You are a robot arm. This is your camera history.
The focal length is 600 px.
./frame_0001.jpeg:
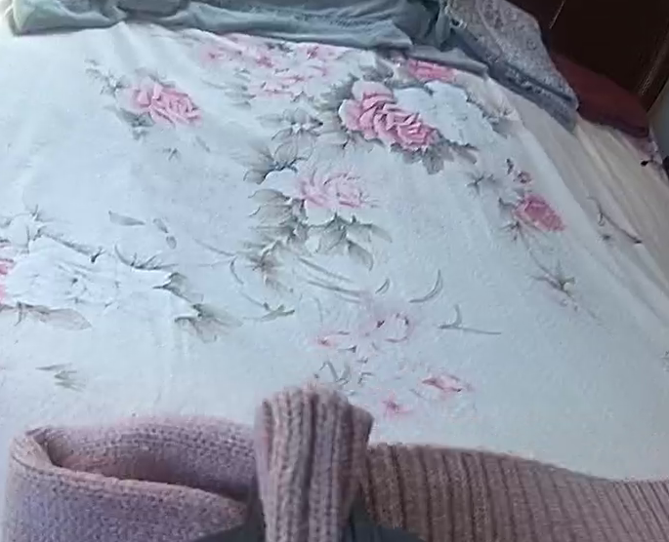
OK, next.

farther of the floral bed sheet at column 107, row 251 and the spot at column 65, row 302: floral bed sheet at column 107, row 251
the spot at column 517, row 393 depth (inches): 19
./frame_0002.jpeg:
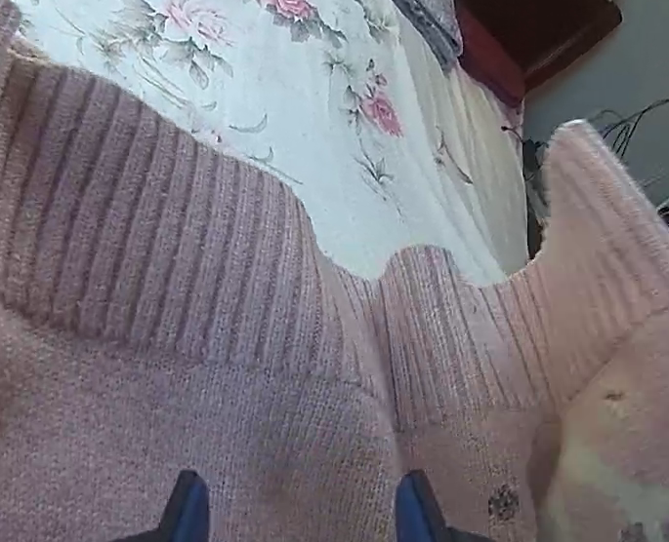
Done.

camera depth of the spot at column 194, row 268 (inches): 7
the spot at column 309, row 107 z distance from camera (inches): 28
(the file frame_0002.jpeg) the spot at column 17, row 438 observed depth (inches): 5
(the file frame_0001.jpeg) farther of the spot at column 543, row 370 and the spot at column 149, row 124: spot at column 149, row 124
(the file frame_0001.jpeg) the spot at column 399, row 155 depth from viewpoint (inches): 30
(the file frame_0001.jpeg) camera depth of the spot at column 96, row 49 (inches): 26
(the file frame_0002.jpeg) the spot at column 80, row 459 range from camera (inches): 6
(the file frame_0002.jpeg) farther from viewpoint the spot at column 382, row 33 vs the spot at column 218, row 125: spot at column 382, row 33
